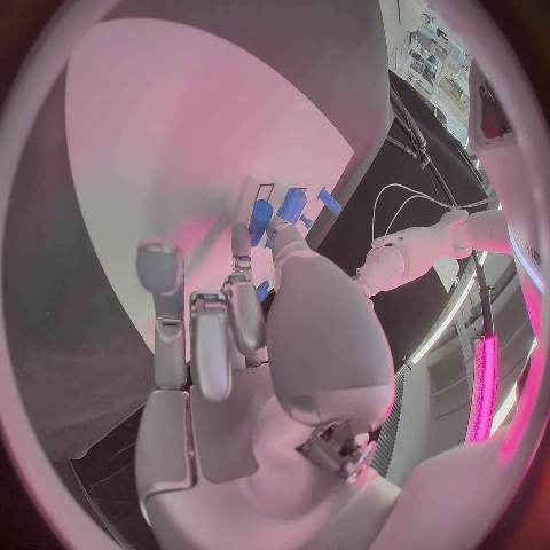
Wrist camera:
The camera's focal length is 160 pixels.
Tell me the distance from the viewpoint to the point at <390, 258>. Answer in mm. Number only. 282
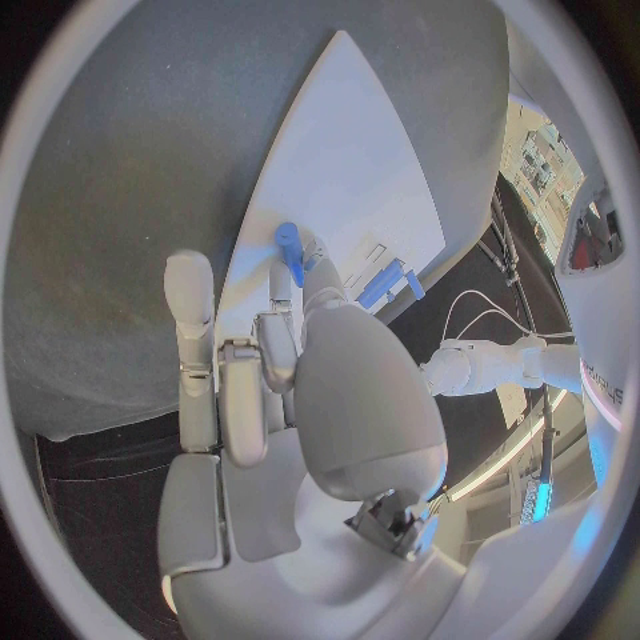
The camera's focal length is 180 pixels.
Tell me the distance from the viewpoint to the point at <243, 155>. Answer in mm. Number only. 63
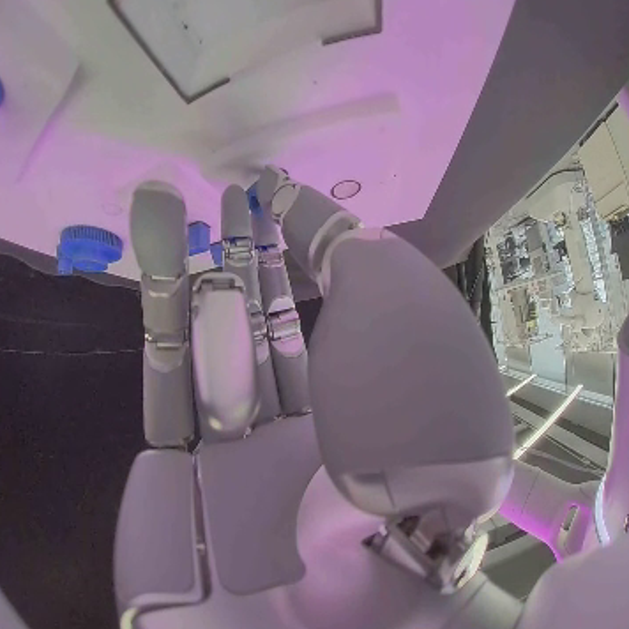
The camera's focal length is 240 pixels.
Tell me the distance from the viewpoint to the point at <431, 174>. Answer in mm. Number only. 152
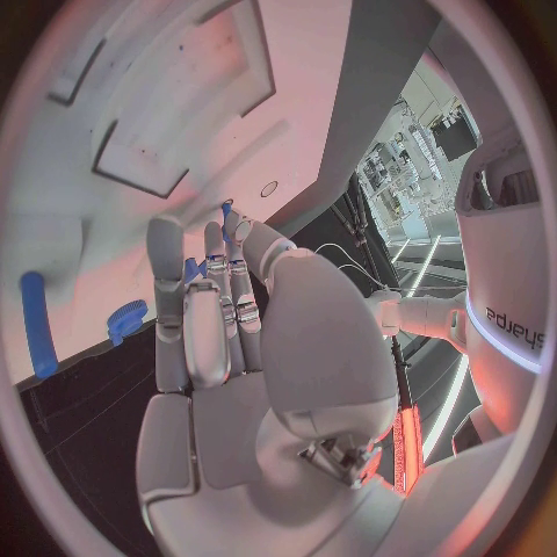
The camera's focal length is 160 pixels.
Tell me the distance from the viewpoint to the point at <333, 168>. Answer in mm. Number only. 238
